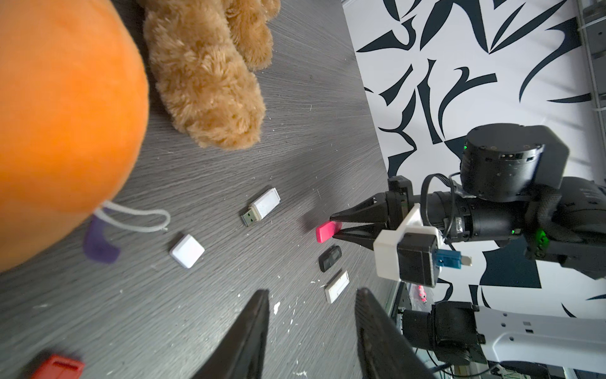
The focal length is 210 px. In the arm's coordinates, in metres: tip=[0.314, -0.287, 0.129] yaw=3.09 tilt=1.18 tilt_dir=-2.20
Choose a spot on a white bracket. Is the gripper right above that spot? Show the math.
White bracket: pixel (406, 229)
Where the gripper would land: (189, 294)
Offset right in the picture ≈ 0.117 m
Offset up in the picture ≈ 0.048 m
Picture right, in the arm's axes = (cos(yaw), sin(yaw)) = (cos(3.09), sin(3.09)) = (-0.999, 0.052)
Picture up, in the arm's axes = (-sin(yaw), cos(yaw)) = (-0.052, -0.999)
Move = offset right × picture right + offset up × picture up = 0.117 × (-0.999, 0.052) + 0.048 × (-0.052, -0.999) = (-0.119, -0.042) m
Goal = tip + move = (0.314, -0.287) + (-0.119, -0.042) = (0.195, -0.329) m
Length of the move = √((-0.119)² + (-0.042)²) = 0.126 m
Lined up (within 0.02 m)? 0.126 ≥ 0.02, so no
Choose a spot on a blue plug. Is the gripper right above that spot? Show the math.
Blue plug: pixel (448, 258)
Where the gripper would land: (189, 294)
Offset right in the picture ≈ 0.117 m
Offset up in the picture ≈ 0.023 m
Picture right, in the arm's axes = (cos(yaw), sin(yaw)) = (cos(3.09), sin(3.09)) = (-0.999, 0.052)
Picture up, in the arm's axes = (-sin(yaw), cos(yaw)) = (-0.052, -0.999)
Move = offset right × picture right + offset up × picture up = 0.117 × (-0.999, 0.052) + 0.023 × (-0.052, -0.999) = (-0.118, -0.017) m
Goal = tip + move = (0.314, -0.287) + (-0.118, -0.017) = (0.196, -0.304) m
Length of the move = √((-0.118)² + (-0.017)²) = 0.119 m
Lined up (within 0.02 m)? 0.119 ≥ 0.02, so no
